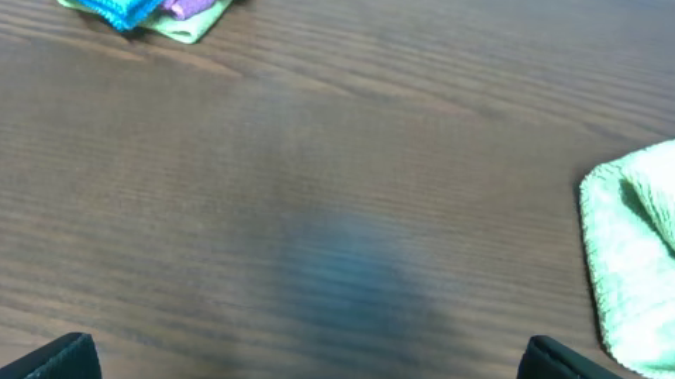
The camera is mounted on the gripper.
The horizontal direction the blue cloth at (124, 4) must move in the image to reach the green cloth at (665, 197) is right.
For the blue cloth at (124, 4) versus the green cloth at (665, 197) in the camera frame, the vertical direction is up.
